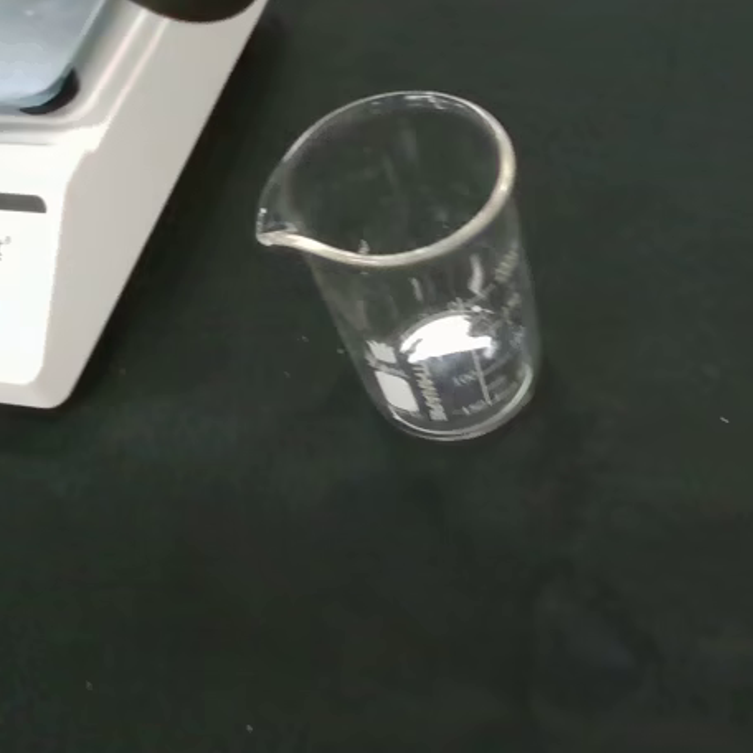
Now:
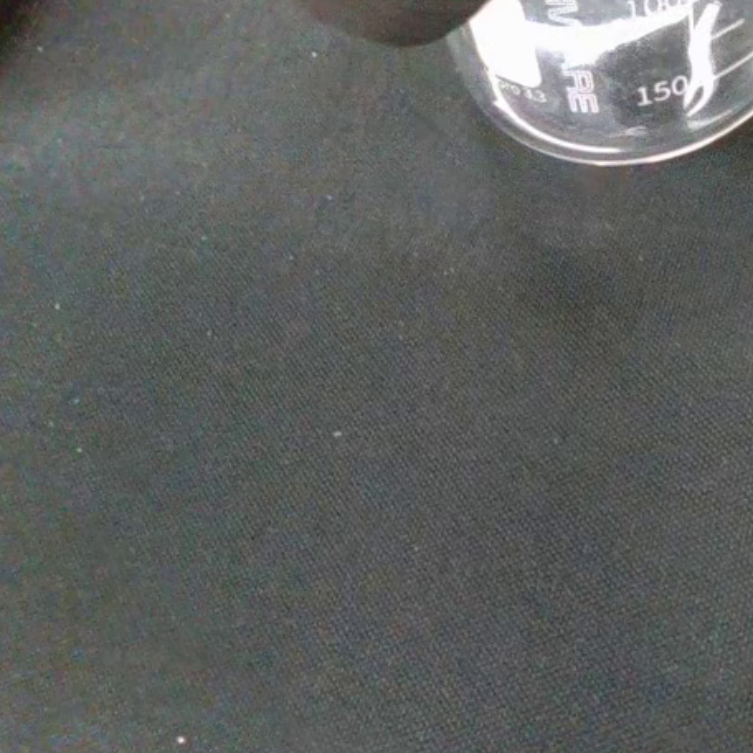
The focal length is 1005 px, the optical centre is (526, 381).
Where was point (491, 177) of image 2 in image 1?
[387, 436]
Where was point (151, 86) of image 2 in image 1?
[195, 391]
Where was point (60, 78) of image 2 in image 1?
[139, 387]
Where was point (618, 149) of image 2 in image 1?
[450, 424]
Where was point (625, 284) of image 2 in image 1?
[456, 488]
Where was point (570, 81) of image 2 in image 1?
[425, 399]
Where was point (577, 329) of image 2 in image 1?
[434, 511]
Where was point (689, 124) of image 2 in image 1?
[482, 411]
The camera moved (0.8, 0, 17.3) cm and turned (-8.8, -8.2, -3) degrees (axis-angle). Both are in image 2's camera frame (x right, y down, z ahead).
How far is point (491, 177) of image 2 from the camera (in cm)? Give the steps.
In image 1: (387, 436)
Lens distortion: small
Without the rotation = (387, 436) rotated by (8.8, 8.2, 3) degrees = (533, 278)
Disparity in y = 278 − 177 = 101 px
Pixels from centre = 278 − 381 = -103 px
Depth = (focal length × move down − pixels from centre × move ahead) / disparity = (1005 × 0 − (-103) × 17.3) / 101 = (0 − (-1781.9)) / 101 = 1781.9 / 101 = 17.6 cm
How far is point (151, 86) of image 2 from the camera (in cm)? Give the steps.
In image 1: (195, 391)
Lens distortion: small
Without the rotation = (195, 391) rotated by (8.8, 8.2, 3) degrees = (350, 225)
Disparity in x = 350 − 151 = 199 px
Pixels from centre = 350 − 526 = -176 px
Depth = (focal length × move right − pixels from centre × move ahead) / disparity = (1005 × 0.8 − (-176) × 17.3) / 199 = (804 − (-3044.8)) / 199 = 3848.8 / 199 = 19.3 cm
